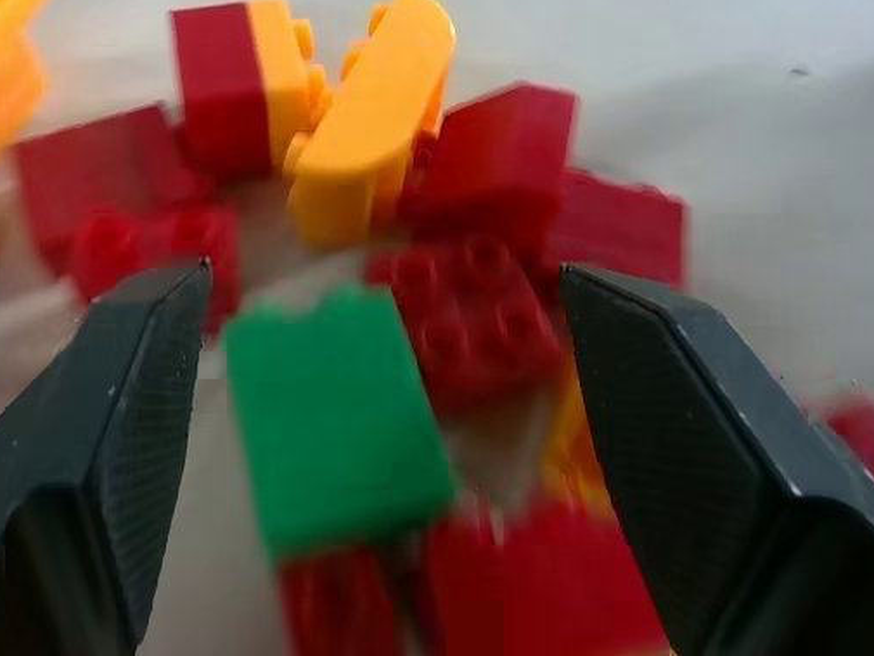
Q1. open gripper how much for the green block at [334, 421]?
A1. 31 mm

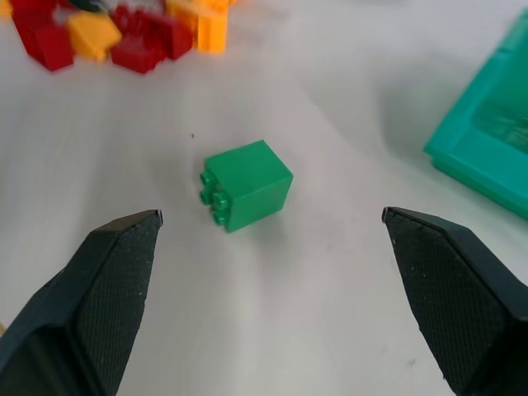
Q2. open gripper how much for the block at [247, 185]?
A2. 52 mm

